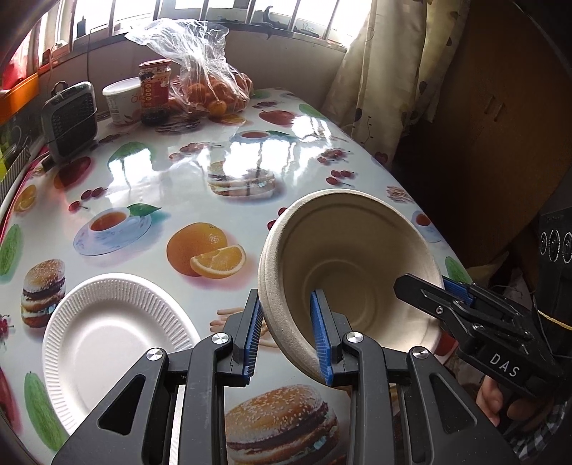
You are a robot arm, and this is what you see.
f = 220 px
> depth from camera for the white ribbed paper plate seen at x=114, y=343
13.2cm
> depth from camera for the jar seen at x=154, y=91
28.4cm
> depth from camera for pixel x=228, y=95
37.5cm
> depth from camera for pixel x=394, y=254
16.0cm
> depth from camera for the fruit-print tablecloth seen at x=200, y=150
31.1cm
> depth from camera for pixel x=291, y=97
52.9cm
